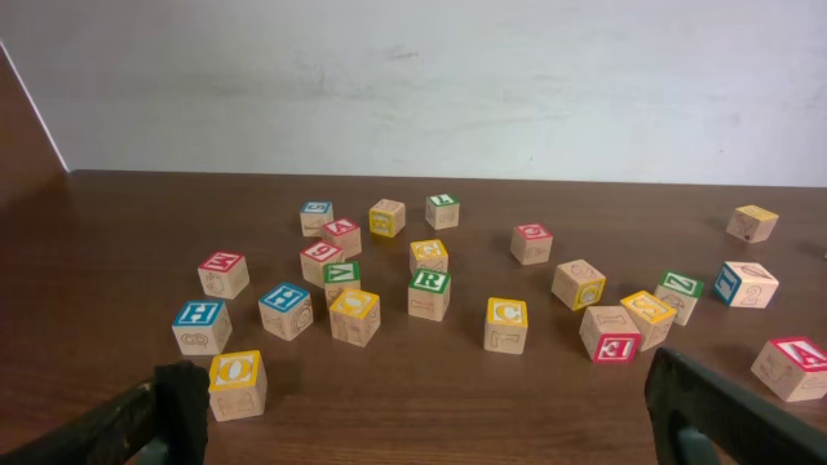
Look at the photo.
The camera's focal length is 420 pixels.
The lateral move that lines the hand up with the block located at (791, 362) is 25.9 centimeters right.
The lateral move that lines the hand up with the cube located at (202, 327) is 15.5 centimeters left.
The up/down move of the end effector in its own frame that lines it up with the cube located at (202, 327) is 12.5 centimeters down.
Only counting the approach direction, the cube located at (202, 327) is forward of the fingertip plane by 17.4 centimeters.
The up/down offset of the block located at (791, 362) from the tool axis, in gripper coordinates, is 13.2 centimeters down.
